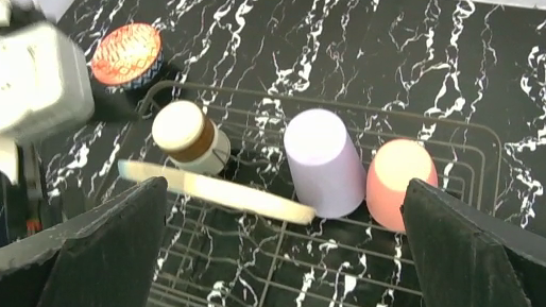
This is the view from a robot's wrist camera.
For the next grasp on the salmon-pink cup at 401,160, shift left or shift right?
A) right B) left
A
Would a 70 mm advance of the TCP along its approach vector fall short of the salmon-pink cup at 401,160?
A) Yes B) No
A
